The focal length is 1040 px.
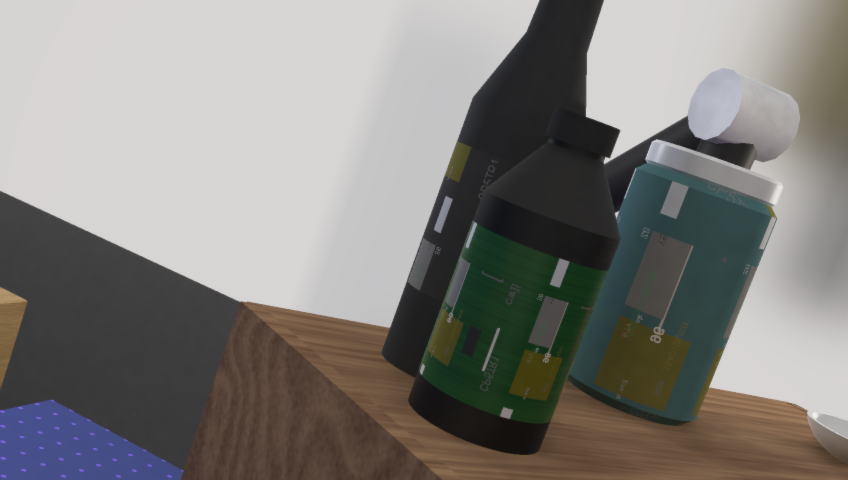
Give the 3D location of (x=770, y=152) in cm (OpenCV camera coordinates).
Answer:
(33.8, -8.5, 101.0)

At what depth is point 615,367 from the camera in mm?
590

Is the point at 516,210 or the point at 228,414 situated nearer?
the point at 516,210

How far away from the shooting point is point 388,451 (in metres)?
0.411

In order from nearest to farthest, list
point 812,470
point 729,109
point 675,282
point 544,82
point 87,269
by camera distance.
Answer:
point 544,82
point 675,282
point 812,470
point 729,109
point 87,269

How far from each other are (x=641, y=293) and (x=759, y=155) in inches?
19.35

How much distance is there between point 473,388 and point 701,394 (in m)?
0.219

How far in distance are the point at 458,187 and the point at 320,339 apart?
102 mm

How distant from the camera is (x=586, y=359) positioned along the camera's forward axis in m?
0.603

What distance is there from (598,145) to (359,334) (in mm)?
182

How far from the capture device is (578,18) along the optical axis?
0.498 meters

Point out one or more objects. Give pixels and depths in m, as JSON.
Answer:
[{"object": "jar", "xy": [674, 283], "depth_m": 0.578}]

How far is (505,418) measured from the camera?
438mm

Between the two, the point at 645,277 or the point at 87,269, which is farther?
the point at 87,269

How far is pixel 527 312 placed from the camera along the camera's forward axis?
43.1cm

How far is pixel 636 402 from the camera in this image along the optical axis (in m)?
0.587

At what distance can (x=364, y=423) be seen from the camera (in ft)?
1.401

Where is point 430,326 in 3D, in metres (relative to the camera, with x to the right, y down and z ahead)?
(0.003, 0.042, 0.506)
